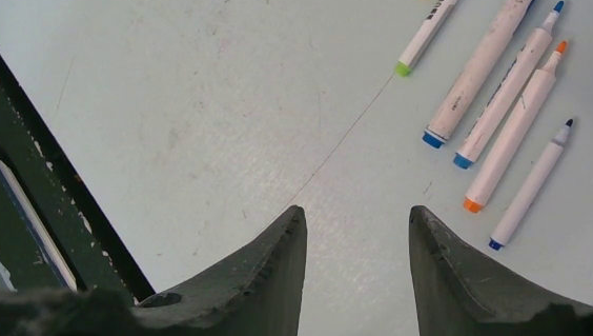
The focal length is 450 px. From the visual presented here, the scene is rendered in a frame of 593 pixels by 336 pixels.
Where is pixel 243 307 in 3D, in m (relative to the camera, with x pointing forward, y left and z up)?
(0.077, 0.008, -0.023)

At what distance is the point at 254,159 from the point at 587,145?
8.97 inches

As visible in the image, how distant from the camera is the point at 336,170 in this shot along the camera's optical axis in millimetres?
318

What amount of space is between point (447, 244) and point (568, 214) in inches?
7.31

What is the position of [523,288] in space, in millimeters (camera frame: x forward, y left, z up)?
(76, -40, -22)

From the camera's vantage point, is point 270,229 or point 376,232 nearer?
point 270,229

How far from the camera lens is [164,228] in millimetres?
400

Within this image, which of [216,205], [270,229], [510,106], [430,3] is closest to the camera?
[270,229]

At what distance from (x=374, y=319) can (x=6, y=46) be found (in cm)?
47.1

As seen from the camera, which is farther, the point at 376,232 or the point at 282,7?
the point at 282,7

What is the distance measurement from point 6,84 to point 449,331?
1.820 feet

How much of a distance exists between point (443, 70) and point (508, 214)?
99 mm

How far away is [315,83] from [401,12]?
0.254 feet

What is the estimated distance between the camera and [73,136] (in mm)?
459

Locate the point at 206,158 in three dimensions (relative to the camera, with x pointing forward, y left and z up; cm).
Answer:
(37.7, 7.1, 0.8)

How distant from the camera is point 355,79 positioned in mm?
311

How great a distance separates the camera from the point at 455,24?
0.276 metres

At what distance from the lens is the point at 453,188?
0.277m

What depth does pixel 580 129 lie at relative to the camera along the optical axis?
9.43 inches

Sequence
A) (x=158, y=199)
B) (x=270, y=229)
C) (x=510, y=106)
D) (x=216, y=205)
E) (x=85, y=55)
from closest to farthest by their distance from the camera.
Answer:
(x=270, y=229) < (x=510, y=106) < (x=216, y=205) < (x=158, y=199) < (x=85, y=55)

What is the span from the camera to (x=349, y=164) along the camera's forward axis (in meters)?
0.313

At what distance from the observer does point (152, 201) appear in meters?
0.407

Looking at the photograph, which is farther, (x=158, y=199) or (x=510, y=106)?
(x=158, y=199)
